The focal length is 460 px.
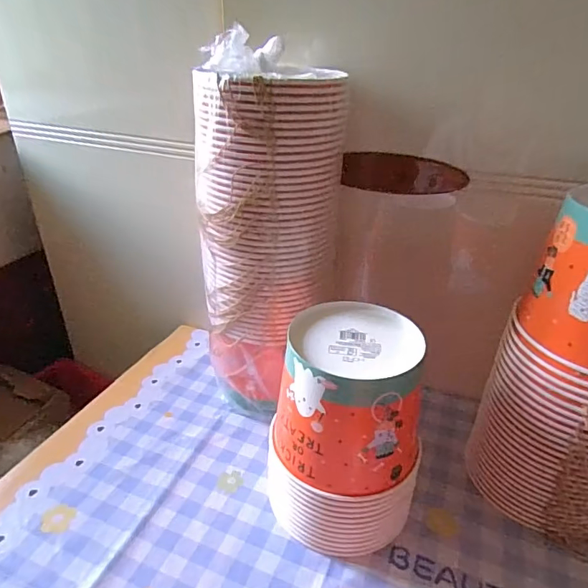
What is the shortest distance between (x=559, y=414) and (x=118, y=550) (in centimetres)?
46.9

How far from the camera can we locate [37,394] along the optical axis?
3.565 feet

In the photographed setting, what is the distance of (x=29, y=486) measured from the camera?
546mm

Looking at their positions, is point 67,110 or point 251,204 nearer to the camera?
point 251,204

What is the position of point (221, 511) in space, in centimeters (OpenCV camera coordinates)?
(-8.2, 24.8, 52.4)

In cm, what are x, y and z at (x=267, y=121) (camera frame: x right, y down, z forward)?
(-2.7, -17.1, 45.5)

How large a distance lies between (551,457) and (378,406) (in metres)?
0.210

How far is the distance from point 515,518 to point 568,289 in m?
0.279

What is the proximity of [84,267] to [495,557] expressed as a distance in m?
1.035

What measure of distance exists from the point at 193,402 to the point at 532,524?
0.461 metres

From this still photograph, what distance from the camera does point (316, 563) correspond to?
0.473 m

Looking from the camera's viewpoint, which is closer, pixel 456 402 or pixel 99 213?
pixel 456 402

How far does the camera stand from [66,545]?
0.487 metres

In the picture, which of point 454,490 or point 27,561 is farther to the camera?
point 454,490

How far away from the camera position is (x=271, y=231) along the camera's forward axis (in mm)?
509

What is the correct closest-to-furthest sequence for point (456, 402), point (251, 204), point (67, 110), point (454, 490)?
point (251, 204), point (454, 490), point (456, 402), point (67, 110)

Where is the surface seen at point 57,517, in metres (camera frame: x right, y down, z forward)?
(-0.264, 0.249, 0.512)

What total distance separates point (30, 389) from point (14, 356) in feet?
0.296

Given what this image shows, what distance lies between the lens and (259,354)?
1.939 feet

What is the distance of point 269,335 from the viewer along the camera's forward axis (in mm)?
576

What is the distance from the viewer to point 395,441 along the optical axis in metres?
0.430

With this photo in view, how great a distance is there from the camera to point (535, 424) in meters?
0.481

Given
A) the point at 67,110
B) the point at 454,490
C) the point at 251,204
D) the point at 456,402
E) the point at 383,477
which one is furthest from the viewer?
the point at 67,110
